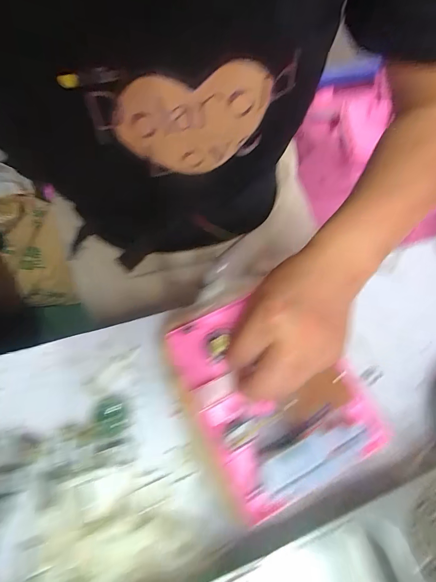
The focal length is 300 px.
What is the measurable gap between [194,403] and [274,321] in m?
0.11

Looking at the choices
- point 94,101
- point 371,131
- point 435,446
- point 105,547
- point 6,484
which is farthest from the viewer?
point 371,131

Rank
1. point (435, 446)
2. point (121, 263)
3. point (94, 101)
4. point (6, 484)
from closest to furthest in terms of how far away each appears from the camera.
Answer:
point (94, 101), point (6, 484), point (435, 446), point (121, 263)

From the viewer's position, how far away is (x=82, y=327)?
1048 mm

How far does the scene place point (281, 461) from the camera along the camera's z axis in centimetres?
22.6

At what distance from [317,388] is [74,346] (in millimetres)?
232

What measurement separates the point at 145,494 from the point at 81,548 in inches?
2.17

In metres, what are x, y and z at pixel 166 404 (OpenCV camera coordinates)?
(-0.049, 0.107, 0.285)

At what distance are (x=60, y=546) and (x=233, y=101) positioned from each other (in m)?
0.34

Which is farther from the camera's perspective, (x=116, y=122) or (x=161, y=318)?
(x=161, y=318)

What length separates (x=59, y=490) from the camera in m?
0.24

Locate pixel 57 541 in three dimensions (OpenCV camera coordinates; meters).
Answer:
(-0.122, 0.190, 0.228)

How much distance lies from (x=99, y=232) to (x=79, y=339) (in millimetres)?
140

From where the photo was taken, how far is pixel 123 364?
0.29 meters

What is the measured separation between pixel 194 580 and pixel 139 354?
0.19 metres

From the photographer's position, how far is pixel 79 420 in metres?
0.27

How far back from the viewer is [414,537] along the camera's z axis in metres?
0.24

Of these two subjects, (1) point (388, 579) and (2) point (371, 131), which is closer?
(1) point (388, 579)

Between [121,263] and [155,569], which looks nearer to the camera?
[155,569]

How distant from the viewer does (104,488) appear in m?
0.25

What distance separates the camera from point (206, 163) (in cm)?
24.3

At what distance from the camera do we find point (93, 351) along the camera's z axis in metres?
0.29

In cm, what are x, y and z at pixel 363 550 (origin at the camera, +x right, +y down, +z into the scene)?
(12.2, 21.7, 25.2)
